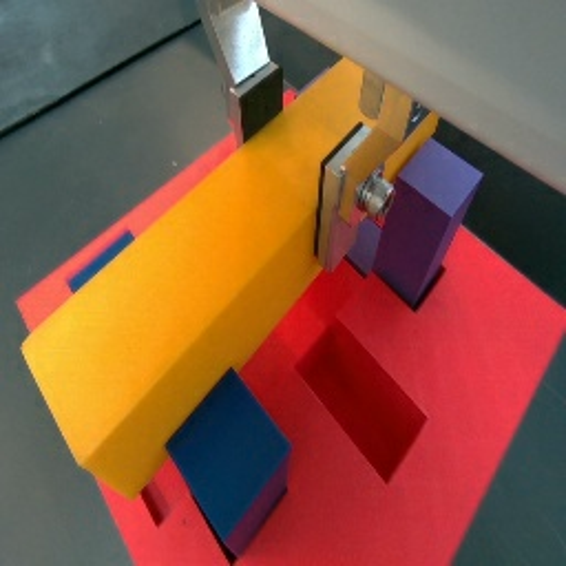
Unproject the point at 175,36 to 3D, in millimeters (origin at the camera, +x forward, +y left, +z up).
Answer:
(432, 127, 234)

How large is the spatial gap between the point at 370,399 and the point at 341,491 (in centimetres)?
6.0

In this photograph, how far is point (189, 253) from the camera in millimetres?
110

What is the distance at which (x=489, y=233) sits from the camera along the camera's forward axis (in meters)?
0.282

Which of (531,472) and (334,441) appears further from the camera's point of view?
(531,472)

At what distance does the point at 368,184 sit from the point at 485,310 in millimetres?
135

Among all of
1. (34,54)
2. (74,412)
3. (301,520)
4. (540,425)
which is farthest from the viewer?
(34,54)

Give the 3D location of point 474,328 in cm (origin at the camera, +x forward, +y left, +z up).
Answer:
(19.2, -11.1, -1.9)

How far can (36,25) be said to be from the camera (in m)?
0.359

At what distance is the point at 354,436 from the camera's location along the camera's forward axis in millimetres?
207

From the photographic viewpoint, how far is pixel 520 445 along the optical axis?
8.59 inches

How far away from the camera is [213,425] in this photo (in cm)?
11.6

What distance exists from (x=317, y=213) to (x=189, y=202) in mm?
45

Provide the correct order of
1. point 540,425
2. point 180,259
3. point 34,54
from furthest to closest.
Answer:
1. point 34,54
2. point 540,425
3. point 180,259

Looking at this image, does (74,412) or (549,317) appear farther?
(549,317)

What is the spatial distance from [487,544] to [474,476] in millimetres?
64

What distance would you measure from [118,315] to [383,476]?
0.163m

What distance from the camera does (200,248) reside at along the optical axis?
111 mm

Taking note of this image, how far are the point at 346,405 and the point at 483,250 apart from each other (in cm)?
11.3

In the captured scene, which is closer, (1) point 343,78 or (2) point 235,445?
(2) point 235,445

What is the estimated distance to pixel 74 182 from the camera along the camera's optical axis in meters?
0.321

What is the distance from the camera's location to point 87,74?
38.1 cm

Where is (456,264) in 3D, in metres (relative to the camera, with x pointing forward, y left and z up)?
(0.211, -0.111, 0.009)
